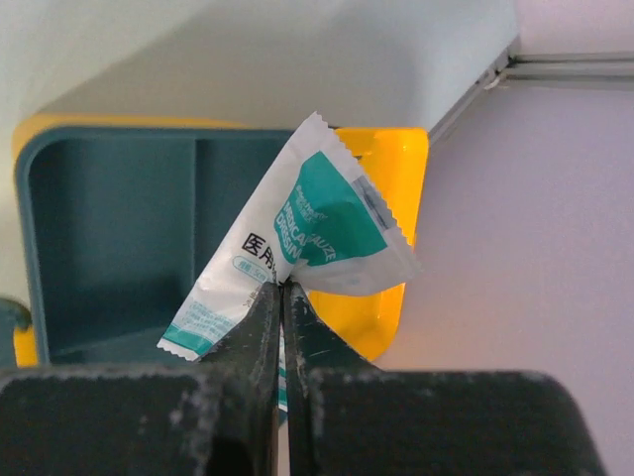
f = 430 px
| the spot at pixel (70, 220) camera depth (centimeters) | 19.9 |
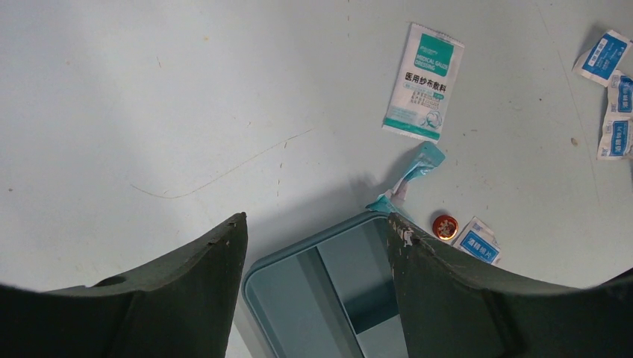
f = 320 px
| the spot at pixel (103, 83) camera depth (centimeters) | 26.2 |
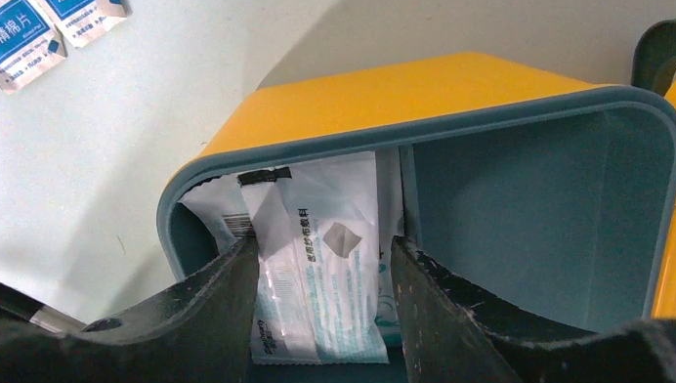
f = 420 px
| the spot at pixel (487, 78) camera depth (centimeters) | 15.9 |
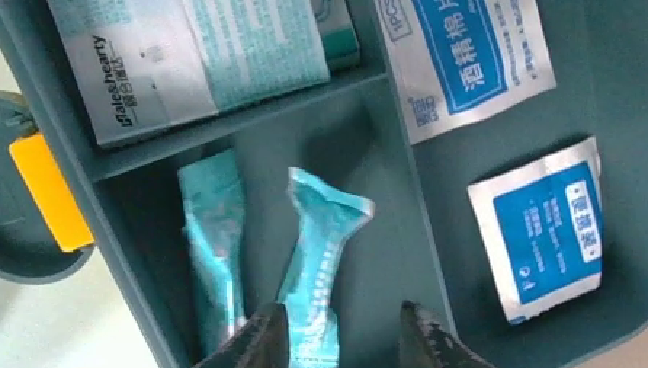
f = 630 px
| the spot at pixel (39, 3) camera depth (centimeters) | 14.7 |
